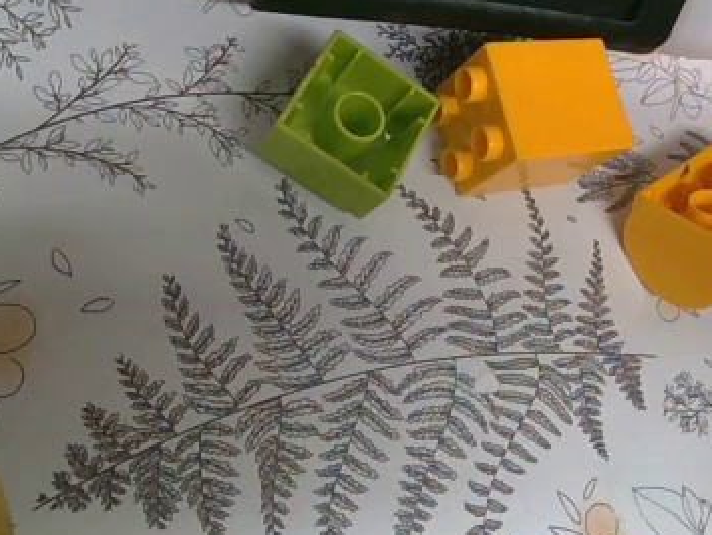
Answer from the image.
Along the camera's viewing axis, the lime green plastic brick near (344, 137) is 18.6 cm out.
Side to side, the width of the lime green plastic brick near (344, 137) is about 3.2 cm.
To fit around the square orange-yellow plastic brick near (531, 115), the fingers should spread 4.9 cm.
